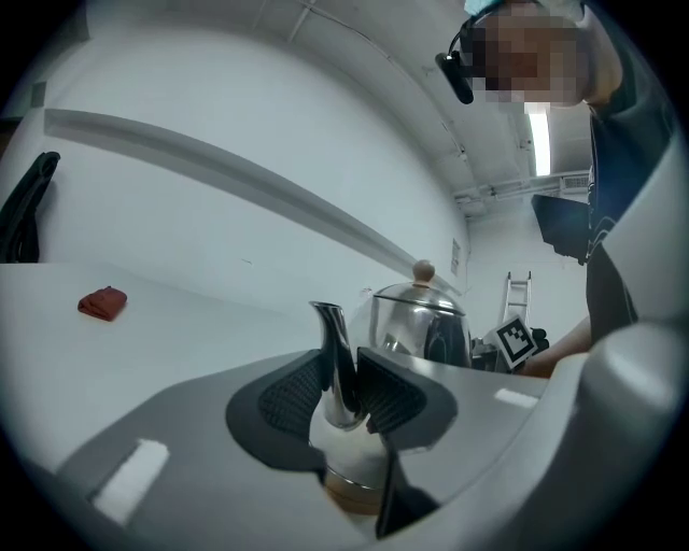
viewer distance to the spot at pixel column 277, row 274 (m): 0.944
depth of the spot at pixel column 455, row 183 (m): 2.106
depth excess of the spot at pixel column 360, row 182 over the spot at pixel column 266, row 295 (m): 0.200
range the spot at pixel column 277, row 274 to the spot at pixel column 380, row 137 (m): 1.540
